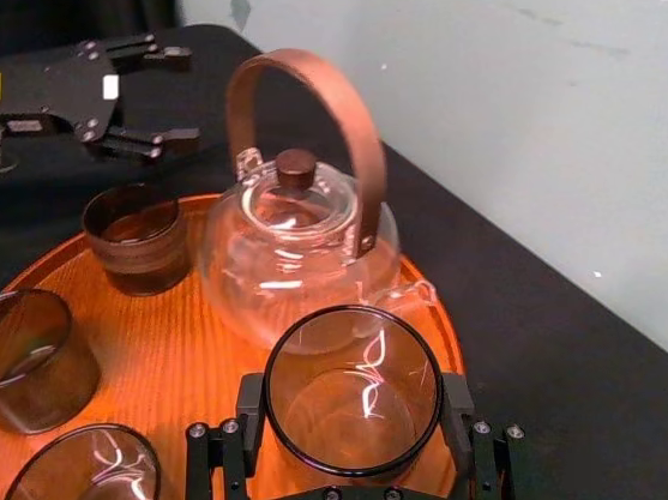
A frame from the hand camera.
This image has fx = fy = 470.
What's nearer the camera in this picture, the spot at pixel <579, 91> or the spot at pixel <175, 494>? Tell me briefly.
The spot at pixel <175, 494>, by the look of it.
What depth would a depth sensor at the camera report for the spot at pixel <80, 68>, in cm? Tell me briefly.
Roughly 33.3cm.
Between the spot at pixel <474, 186> and the spot at pixel <551, 326>, which is further from where the shot was taken? Answer in a sentence.
The spot at pixel <474, 186> is more distant.
Out of the spot at pixel <351, 296> and the spot at pixel <336, 372>, which one is the farther away? Answer in a sentence.
The spot at pixel <351, 296>, it's more distant.
